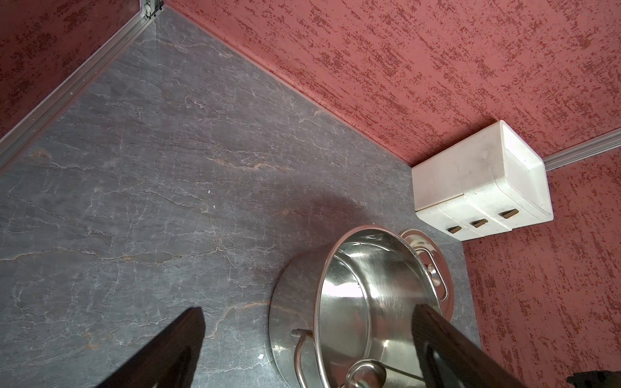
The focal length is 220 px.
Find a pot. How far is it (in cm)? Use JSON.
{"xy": [348, 293], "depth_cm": 48.4}
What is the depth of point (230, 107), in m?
0.497
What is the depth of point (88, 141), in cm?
34.0
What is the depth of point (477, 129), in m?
0.677
